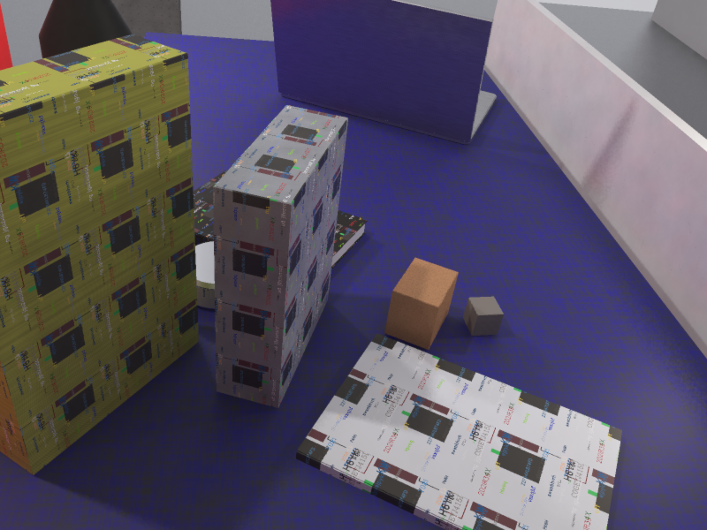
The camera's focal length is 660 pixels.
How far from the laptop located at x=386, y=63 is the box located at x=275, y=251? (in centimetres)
~63.0 cm
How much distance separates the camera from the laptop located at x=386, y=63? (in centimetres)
~103.3 cm
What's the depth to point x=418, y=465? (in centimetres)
~54.8 cm
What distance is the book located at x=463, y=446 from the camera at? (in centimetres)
~57.0 cm
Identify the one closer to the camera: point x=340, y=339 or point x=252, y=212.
Point x=252, y=212
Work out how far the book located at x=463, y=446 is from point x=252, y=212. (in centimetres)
~27.4 cm
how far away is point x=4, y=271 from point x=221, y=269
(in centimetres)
~15.5 cm
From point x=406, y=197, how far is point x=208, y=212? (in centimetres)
~28.3 cm
